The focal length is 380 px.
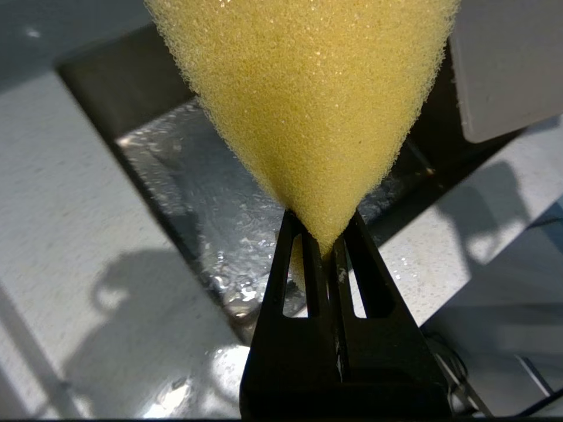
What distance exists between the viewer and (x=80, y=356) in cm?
36.5

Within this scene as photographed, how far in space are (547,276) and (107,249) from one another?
0.72m

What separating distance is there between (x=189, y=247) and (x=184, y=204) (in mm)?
67

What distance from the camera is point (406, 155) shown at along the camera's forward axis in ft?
2.40

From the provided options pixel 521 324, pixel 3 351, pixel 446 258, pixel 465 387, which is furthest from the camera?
pixel 465 387

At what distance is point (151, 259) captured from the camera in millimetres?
401

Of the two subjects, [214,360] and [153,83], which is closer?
[214,360]

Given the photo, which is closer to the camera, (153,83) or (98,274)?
(98,274)

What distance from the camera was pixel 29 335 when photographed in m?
0.36

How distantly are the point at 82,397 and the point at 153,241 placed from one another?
0.525ft

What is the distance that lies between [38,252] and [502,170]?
56.8 cm

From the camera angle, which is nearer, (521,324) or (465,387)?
(521,324)

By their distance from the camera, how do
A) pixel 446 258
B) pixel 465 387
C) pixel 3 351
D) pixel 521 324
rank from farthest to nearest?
pixel 465 387 > pixel 521 324 > pixel 446 258 > pixel 3 351

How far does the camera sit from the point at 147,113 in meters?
0.59

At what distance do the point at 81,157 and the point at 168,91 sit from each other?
21.3 cm

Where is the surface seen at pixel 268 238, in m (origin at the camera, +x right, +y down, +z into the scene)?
(-0.019, 0.042, 0.573)

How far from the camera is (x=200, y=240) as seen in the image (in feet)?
1.80

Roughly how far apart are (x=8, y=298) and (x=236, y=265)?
0.27 meters

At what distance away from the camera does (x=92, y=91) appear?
508 millimetres

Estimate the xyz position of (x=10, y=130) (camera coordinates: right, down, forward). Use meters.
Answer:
(-0.290, -0.086, 0.411)

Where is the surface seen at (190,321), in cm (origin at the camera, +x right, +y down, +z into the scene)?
(-9.3, 11.4, 39.0)

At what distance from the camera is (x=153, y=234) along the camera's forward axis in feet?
1.34

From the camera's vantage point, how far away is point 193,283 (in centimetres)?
40.1
